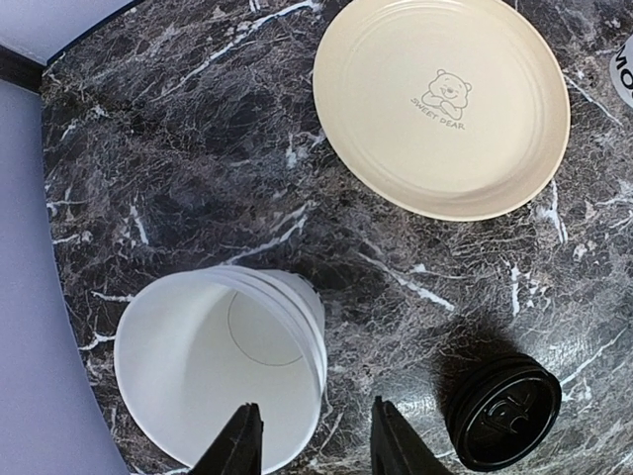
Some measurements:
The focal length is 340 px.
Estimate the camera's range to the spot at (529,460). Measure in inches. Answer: Approx. 8.8 in
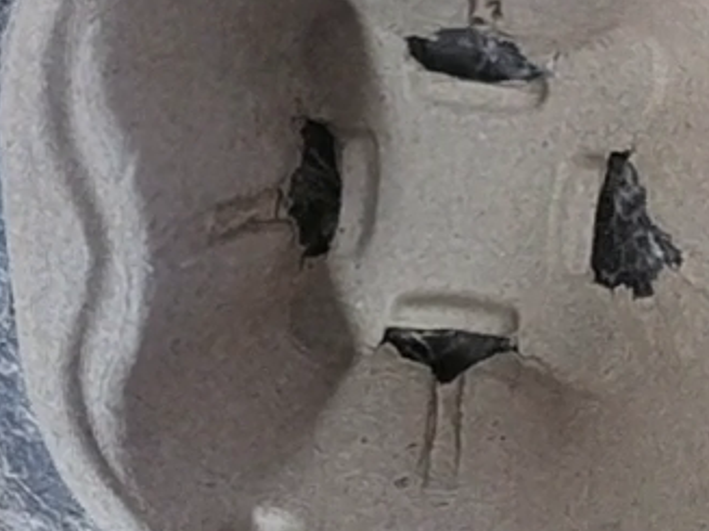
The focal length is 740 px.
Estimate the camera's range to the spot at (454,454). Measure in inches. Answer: Approx. 4.1 in
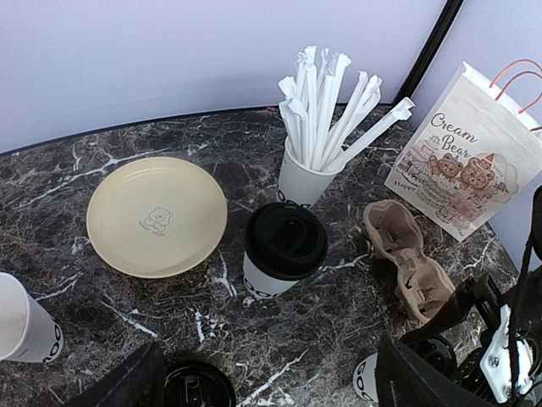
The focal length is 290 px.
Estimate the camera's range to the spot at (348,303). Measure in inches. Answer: Approx. 15.1 in
